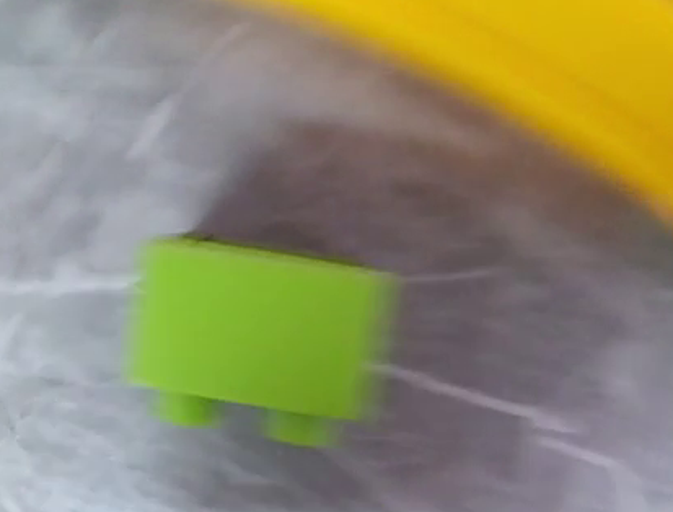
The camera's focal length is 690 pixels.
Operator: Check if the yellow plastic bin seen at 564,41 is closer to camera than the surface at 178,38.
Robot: Yes
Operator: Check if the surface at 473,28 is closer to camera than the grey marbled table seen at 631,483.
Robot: Yes
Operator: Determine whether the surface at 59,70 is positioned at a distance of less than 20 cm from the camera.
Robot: Yes
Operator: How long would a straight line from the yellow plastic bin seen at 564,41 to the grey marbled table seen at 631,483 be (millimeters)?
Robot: The real-world distance between the yellow plastic bin seen at 564,41 and the grey marbled table seen at 631,483 is approximately 87 mm.
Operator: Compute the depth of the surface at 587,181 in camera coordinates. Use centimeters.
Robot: The camera sees the surface at 587,181 at a depth of 11.8 cm.
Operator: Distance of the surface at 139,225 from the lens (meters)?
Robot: The surface at 139,225 lies at roughly 0.116 m from the camera.
